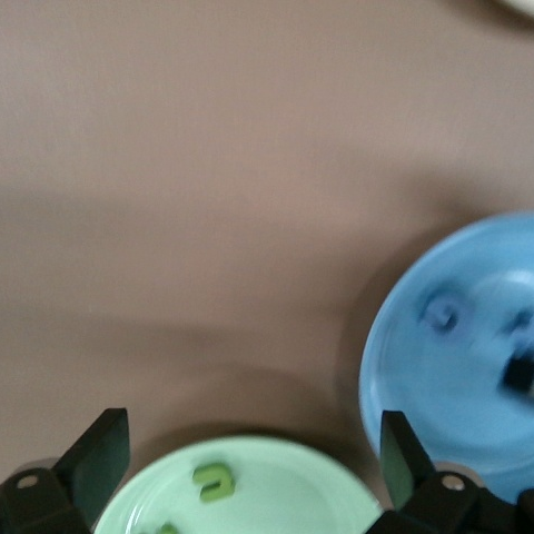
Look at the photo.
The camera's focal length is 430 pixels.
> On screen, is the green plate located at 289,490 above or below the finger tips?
below
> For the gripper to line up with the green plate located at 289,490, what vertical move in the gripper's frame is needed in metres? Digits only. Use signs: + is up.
-0.098
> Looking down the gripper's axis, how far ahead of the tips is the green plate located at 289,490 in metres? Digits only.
0.121
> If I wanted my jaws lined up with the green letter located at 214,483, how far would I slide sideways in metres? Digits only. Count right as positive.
-0.035
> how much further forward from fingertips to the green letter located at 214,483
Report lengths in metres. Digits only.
0.116
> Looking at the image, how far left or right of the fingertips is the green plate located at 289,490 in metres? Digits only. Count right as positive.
0.016
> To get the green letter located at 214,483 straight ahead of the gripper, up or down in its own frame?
down
